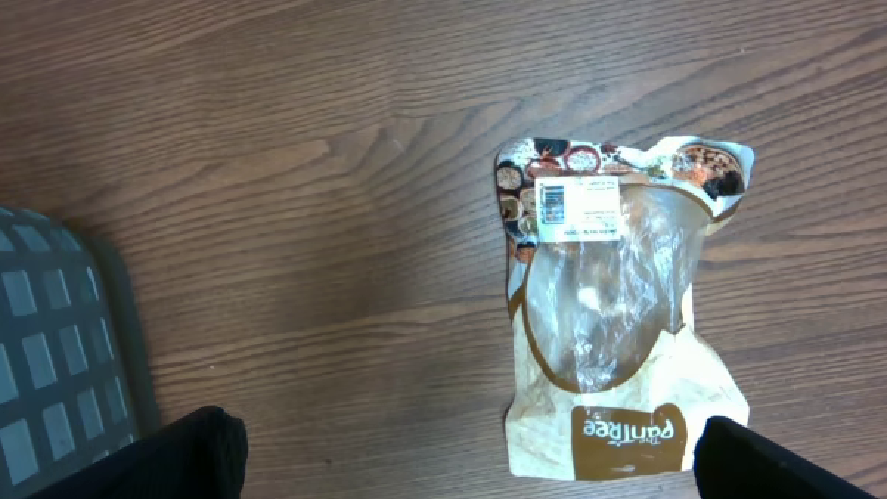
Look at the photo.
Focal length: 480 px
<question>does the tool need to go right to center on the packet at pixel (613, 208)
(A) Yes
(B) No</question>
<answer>A</answer>
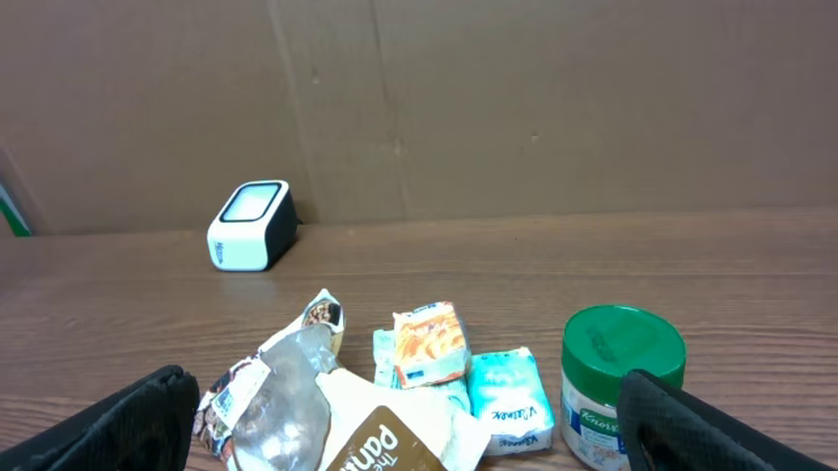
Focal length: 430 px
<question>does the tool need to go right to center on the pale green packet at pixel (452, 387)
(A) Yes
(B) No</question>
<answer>A</answer>
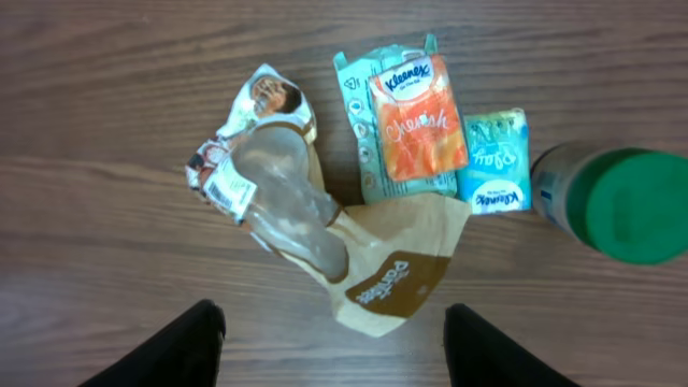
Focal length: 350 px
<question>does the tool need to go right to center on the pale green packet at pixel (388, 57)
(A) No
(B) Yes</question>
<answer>B</answer>
